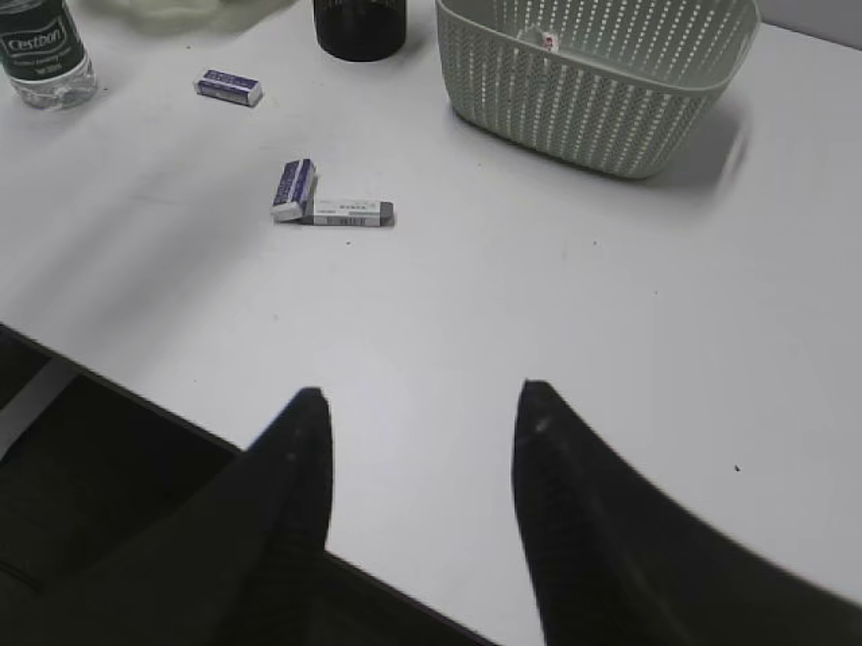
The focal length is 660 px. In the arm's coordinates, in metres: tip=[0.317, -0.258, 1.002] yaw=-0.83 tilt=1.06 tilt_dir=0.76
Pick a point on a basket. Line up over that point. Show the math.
Basket: at (612, 101)
Spot straight below the gripper: (431, 644)
Gap right in the picture ≈ 0.118 m
Gap up in the picture ≈ 0.293 m
Picture right, in the arm's axes = (cos(yaw), sin(yaw)) = (cos(-0.83), sin(-0.83)) = (0.675, -0.738)
Picture up, in the arm's axes = (-sin(yaw), cos(yaw)) = (0.738, 0.675)
Move = gap right * picture right + gap up * picture up = 0.118 * (0.675, -0.738) + 0.293 * (0.738, 0.675) = (0.296, 0.111) m
Target = tip + move = (0.317, -0.258) + (0.296, 0.111) = (0.613, -0.147) m
Distance to move = sqrt(0.296^2 + 0.111^2) = 0.316 m
Lined up before the move (within 0.02 m)? 0.316 >= 0.02, so no
